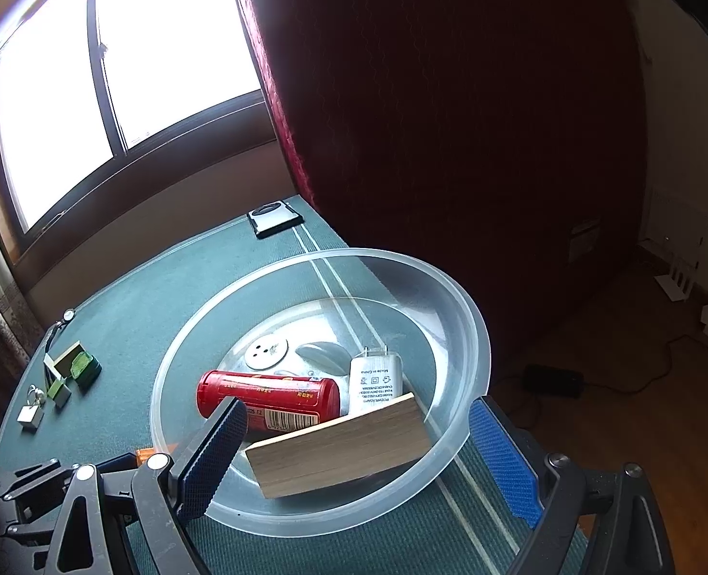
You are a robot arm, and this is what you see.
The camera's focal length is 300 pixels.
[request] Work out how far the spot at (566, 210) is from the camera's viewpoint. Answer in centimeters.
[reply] 72.8 cm
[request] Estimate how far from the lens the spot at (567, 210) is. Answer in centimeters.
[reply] 72.9 cm
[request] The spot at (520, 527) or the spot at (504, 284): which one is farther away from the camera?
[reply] The spot at (504, 284)
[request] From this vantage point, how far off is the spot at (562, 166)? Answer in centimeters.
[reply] 65.6 cm
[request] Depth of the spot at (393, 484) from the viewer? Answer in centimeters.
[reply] 9.8 cm
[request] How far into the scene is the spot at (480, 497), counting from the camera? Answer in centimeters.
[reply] 10.9 cm
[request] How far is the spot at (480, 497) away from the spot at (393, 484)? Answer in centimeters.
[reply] 5.5 cm
